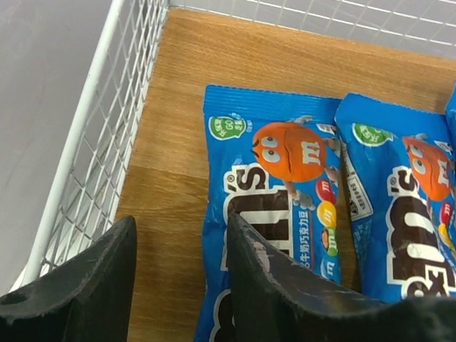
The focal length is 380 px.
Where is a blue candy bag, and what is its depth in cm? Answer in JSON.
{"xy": [399, 164], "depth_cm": 14.5}
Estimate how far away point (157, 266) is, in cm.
15.8
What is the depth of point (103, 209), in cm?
14.4
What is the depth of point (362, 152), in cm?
15.5
